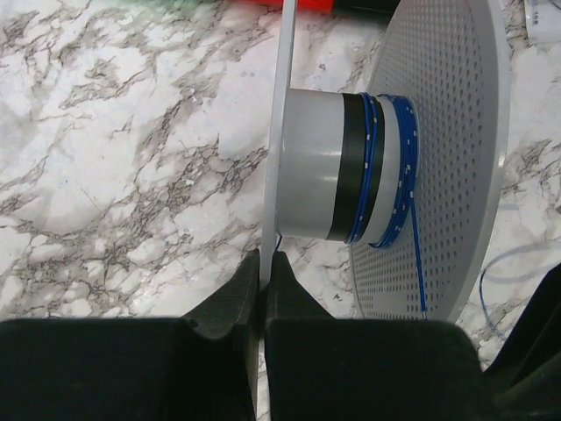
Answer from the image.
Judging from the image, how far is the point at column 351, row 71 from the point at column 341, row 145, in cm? 24.4 centimeters
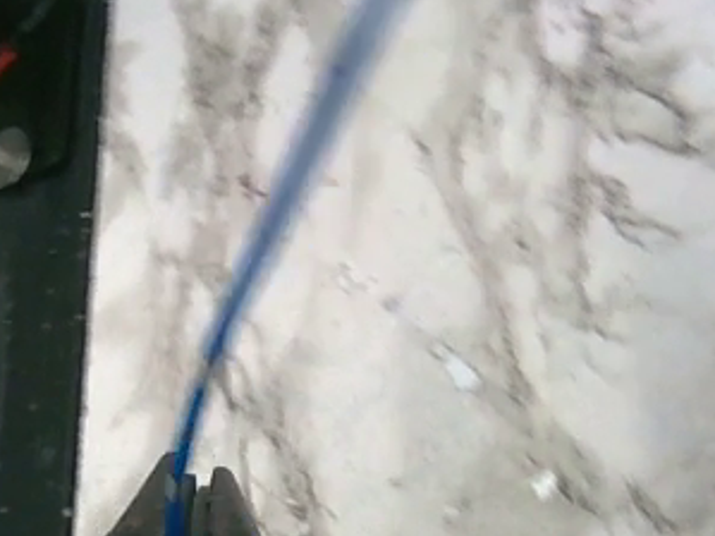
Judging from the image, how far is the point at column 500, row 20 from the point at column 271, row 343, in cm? 12.9 centimeters
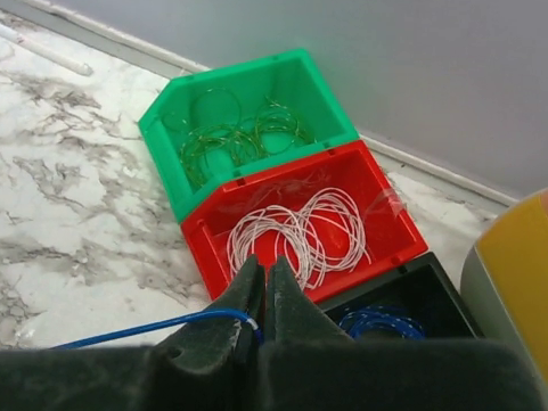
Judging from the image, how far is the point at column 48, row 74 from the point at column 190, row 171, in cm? 20.6 centimeters
